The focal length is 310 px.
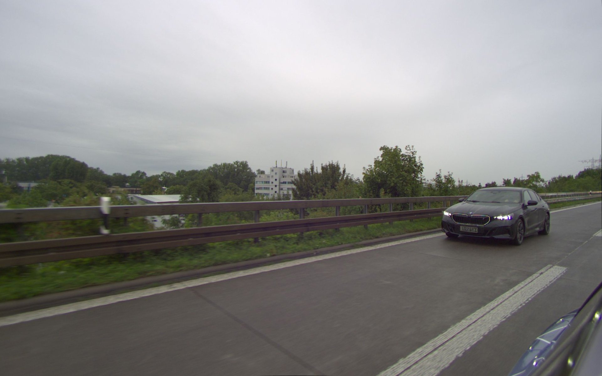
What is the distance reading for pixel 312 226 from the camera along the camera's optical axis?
7586 millimetres

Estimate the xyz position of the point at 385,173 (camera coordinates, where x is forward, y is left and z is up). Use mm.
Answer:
(17837, -5088, 596)

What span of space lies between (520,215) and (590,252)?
1503 millimetres

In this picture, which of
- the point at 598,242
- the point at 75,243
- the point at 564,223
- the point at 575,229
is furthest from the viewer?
the point at 564,223

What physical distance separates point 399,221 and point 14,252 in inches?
401

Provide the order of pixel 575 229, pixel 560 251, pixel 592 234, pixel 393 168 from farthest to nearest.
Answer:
1. pixel 393 168
2. pixel 575 229
3. pixel 592 234
4. pixel 560 251

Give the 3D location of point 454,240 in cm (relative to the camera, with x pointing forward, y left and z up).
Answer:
(859, -436, -149)

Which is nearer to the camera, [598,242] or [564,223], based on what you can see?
[598,242]

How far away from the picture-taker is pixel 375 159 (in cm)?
1844

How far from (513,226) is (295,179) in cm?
1785

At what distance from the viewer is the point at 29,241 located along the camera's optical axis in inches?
175

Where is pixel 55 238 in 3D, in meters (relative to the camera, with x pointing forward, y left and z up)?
(4.41, 3.41, -0.74)

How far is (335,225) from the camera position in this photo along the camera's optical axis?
8.07 meters

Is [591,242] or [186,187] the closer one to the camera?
[591,242]

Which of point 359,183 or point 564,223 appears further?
point 359,183

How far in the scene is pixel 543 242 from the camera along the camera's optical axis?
8.45 metres

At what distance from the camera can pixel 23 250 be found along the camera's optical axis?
419cm

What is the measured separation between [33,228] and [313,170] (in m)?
21.9

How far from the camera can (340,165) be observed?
24.7 m

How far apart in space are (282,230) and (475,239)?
226 inches

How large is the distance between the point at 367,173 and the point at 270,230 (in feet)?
42.0

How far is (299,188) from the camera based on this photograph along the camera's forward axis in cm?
2424

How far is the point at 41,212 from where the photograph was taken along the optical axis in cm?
447
